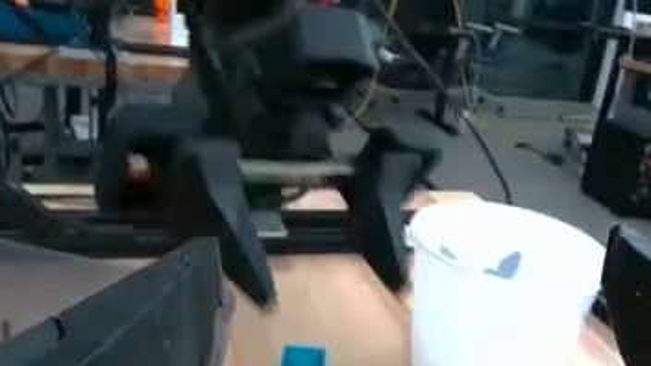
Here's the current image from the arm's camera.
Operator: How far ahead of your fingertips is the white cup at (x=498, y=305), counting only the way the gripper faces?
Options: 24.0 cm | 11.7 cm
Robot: 24.0 cm
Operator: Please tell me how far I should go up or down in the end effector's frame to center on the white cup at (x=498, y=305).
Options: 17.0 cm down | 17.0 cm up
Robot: 17.0 cm down
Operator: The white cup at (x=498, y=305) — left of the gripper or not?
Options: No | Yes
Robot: No
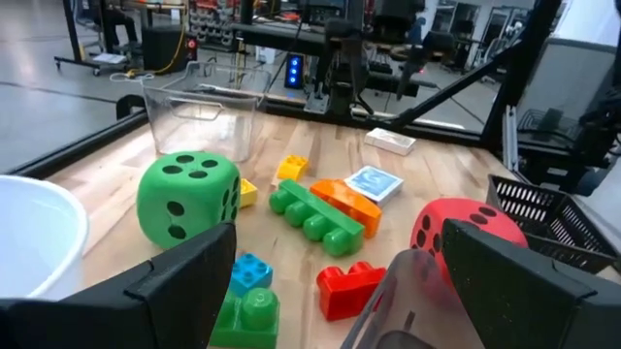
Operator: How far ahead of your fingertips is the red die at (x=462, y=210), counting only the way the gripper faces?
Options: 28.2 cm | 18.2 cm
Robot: 18.2 cm
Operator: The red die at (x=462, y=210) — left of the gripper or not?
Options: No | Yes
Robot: No
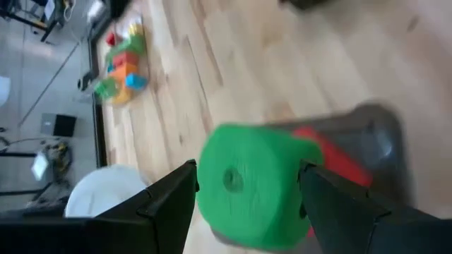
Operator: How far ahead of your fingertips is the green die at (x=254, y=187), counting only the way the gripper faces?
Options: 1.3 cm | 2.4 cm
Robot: 2.4 cm
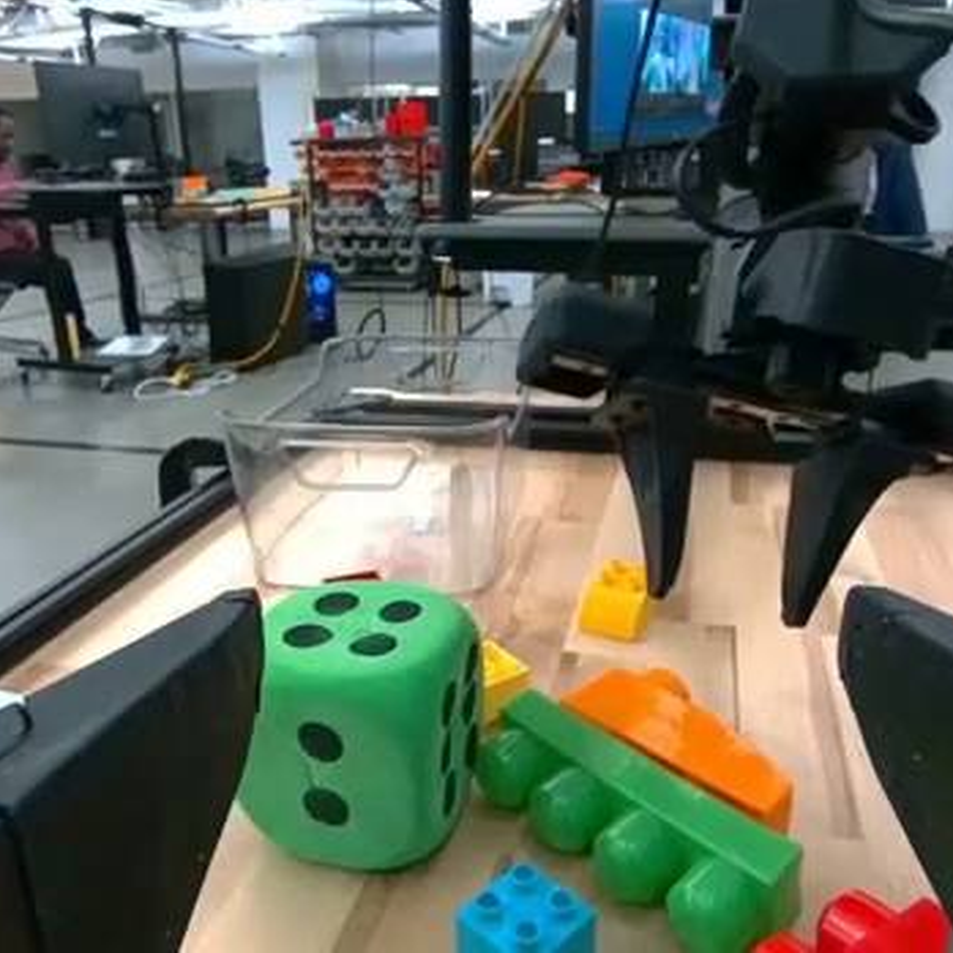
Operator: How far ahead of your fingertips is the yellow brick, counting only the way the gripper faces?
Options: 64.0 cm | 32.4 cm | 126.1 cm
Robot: 32.4 cm
